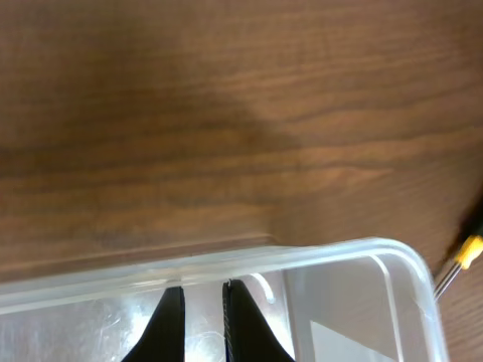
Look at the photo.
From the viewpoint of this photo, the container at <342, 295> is eight inches away.
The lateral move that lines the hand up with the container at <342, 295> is three inches right.
